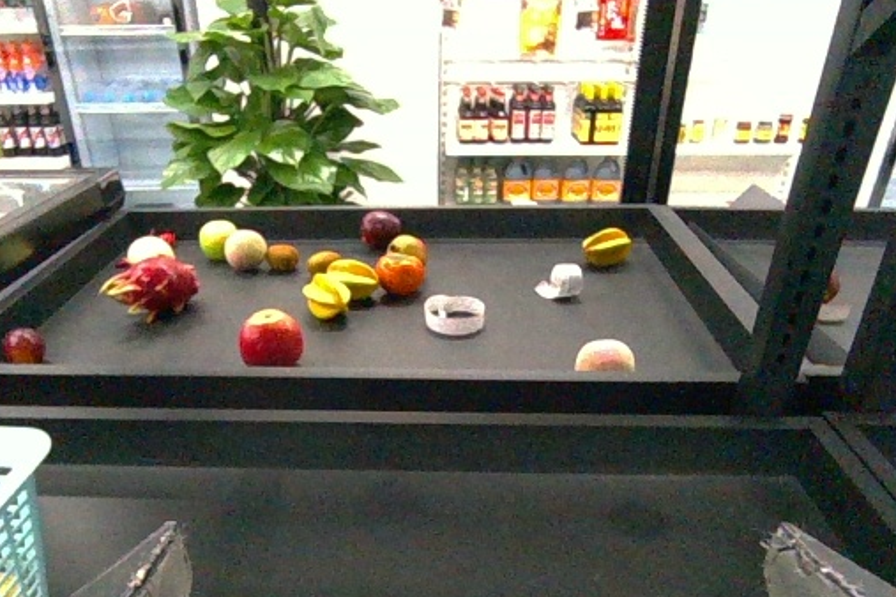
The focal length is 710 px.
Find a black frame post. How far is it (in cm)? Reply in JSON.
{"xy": [679, 2], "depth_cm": 157.8}
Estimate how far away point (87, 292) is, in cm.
130.6
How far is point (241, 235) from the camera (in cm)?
137.6
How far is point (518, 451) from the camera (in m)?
0.81
